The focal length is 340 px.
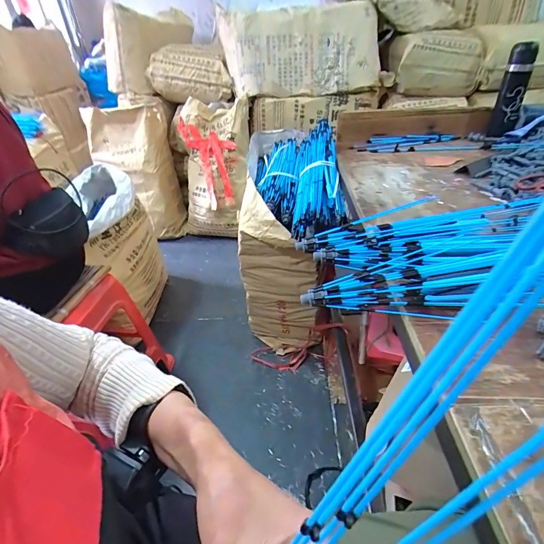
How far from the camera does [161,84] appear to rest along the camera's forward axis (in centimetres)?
224.2

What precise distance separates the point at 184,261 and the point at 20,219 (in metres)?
1.376

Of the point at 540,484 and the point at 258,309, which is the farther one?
the point at 258,309

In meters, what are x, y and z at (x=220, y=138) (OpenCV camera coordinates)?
(-0.323, -0.836, 2.131)

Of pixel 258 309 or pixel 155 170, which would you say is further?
pixel 155 170

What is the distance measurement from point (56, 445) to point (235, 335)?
139.7 cm

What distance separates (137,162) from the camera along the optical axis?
82.27 inches

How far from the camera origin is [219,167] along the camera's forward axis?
202.3 cm

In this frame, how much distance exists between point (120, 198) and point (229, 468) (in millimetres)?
1335

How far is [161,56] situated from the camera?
221.1 cm

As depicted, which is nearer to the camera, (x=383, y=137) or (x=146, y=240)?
(x=383, y=137)

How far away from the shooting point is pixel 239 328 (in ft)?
5.201

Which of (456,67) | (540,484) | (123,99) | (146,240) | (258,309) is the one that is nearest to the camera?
(540,484)

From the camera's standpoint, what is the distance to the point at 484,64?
1822 mm

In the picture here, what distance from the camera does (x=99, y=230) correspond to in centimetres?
123.2

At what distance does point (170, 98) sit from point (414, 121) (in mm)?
1783

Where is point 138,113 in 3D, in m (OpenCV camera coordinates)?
(-0.794, -0.940, 2.026)

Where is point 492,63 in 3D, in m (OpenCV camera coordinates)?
(1.175, -1.110, 1.819)

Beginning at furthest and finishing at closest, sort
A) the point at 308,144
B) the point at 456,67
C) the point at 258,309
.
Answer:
the point at 456,67 > the point at 258,309 > the point at 308,144

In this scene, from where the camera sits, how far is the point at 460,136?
1096 mm

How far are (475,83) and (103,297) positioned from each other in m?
2.257

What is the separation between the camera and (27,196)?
2.710 feet

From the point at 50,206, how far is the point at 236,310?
1.005 m
